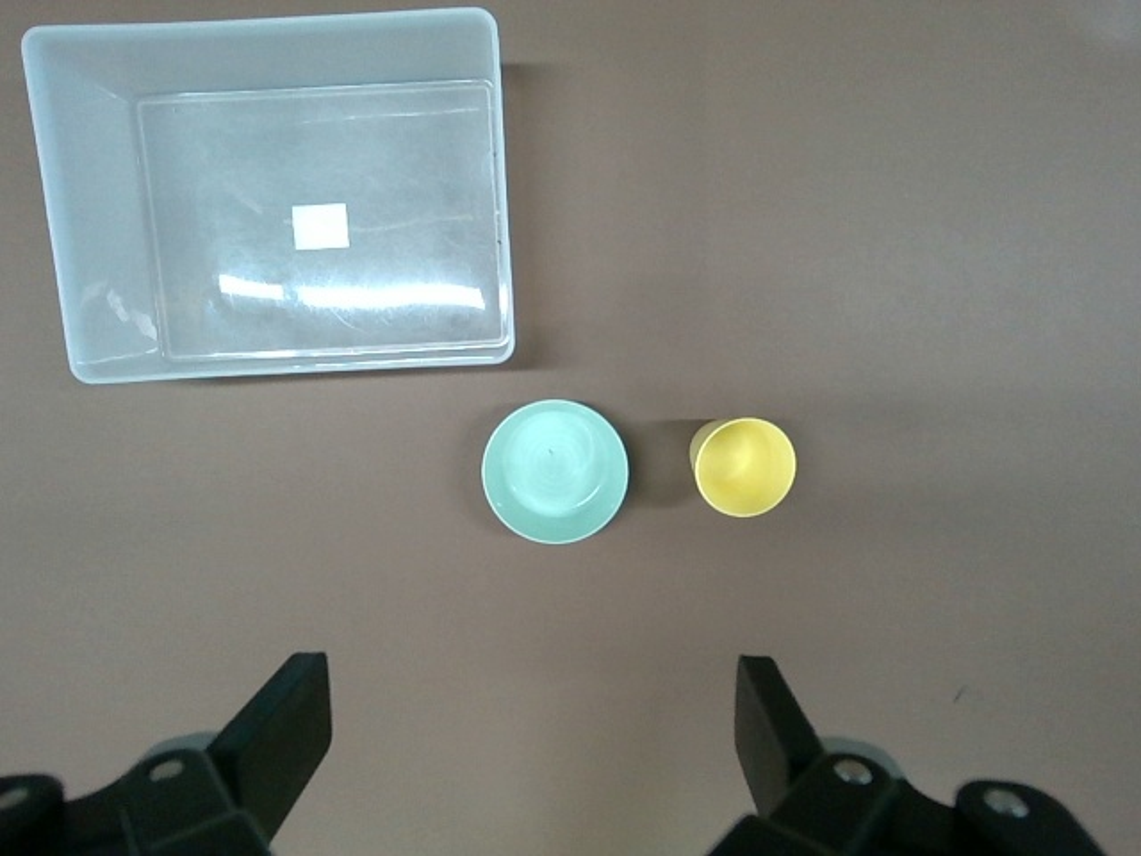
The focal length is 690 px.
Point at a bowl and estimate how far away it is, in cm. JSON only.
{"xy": [555, 471], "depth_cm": 60.9}
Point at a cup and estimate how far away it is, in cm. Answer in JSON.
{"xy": [744, 468], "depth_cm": 58.6}
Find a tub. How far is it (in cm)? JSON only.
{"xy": [100, 341], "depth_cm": 52.0}
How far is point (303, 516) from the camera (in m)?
0.609
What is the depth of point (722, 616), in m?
0.630
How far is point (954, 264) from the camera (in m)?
0.590
